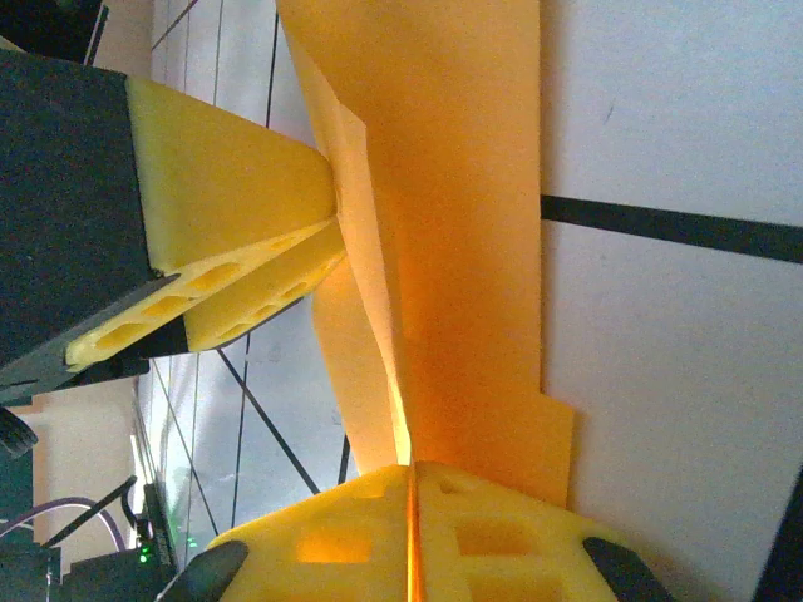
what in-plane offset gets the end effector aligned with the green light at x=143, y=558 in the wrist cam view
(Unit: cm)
The planar move that aligns the end effector with the green light at x=143, y=558 is 21 cm left and 29 cm down.

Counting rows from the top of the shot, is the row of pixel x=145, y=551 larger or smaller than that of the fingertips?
The row number is larger for pixel x=145, y=551.

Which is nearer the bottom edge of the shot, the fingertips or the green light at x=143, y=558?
The green light at x=143, y=558 is nearer the bottom of the shot than the fingertips.

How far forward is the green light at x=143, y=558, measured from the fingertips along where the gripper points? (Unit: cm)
The along-axis distance from the fingertips to the green light at x=143, y=558 works out to 20 cm.

